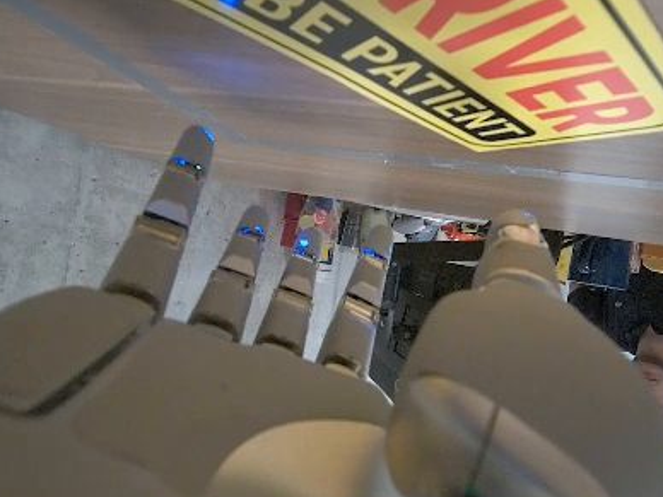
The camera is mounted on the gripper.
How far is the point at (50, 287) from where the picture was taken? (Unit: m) about 0.411 metres
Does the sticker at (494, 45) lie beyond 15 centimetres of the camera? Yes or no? no
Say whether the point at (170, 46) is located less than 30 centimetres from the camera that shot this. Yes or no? yes
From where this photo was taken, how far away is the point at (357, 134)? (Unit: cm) about 22.3 centimetres
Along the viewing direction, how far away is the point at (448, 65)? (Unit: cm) about 13.0 centimetres
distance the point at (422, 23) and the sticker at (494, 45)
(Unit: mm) about 23 millimetres
